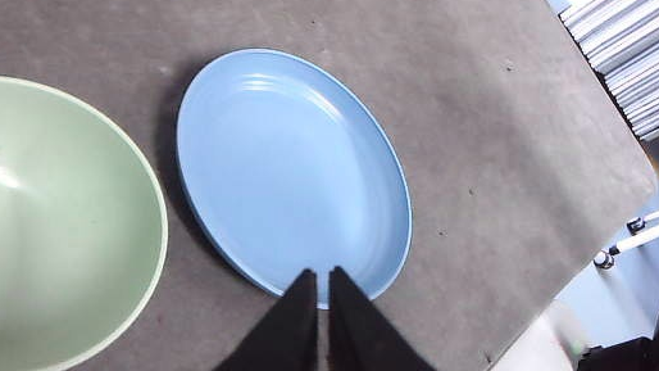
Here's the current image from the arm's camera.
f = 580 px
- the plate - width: 194 millimeters
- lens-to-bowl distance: 296 millimeters
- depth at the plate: 426 millimeters
